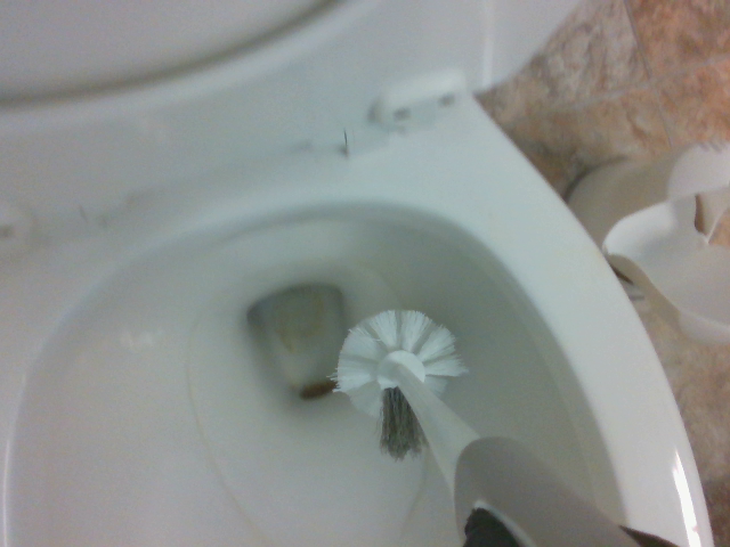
[INFO] farther from viewpoint the spot at pixel [245, 336] vs the spot at pixel [522, 130]: the spot at pixel [522, 130]
[INFO] 3D dist the spot at pixel [522, 130] to the spot at pixel [5, 425]: 22.3 inches
[INFO] lens-to-spot at pixel [5, 425] distance: 12.4 inches
[INFO] the spot at pixel [349, 427] depth from viewpoint: 20.6 inches
